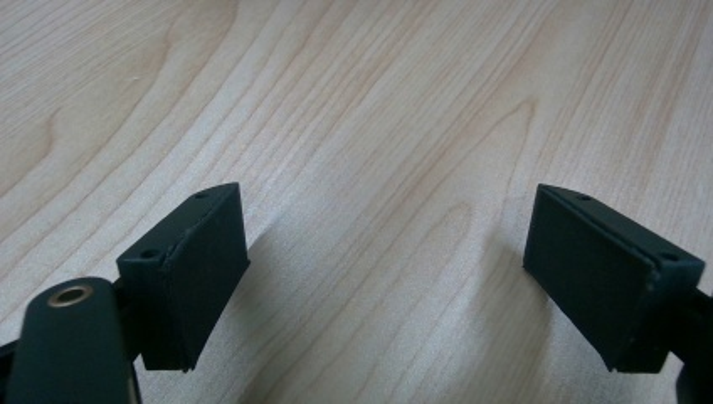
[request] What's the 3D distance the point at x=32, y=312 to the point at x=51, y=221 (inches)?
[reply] Going straight from the point at x=32, y=312 to the point at x=51, y=221 covers 2.7 in.
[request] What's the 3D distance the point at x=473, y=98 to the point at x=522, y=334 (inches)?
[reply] Going straight from the point at x=473, y=98 to the point at x=522, y=334 covers 3.1 in.
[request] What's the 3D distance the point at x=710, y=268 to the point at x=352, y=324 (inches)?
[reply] Going straight from the point at x=710, y=268 to the point at x=352, y=324 covers 4.0 in.
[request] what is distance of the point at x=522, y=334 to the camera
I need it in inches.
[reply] The camera sees the point at x=522, y=334 at a depth of 3.7 in.
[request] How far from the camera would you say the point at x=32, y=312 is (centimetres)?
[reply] The range from the camera to the point at x=32, y=312 is 5.5 cm.
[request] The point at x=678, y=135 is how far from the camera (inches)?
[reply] The point at x=678, y=135 lies at roughly 4.8 in from the camera.
